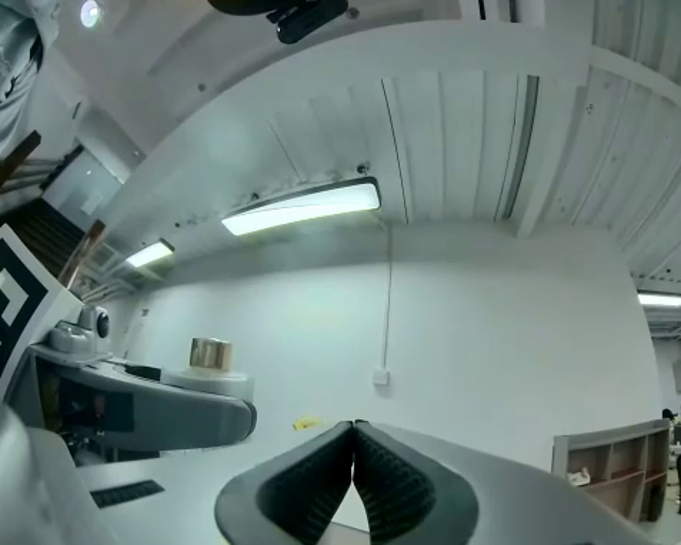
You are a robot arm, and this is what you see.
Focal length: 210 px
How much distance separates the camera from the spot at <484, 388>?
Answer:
0.90 m.
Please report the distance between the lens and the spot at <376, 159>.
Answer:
1.37 m.
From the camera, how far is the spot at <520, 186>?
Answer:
1.22 m.
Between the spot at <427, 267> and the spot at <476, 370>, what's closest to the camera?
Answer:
The spot at <476, 370>.
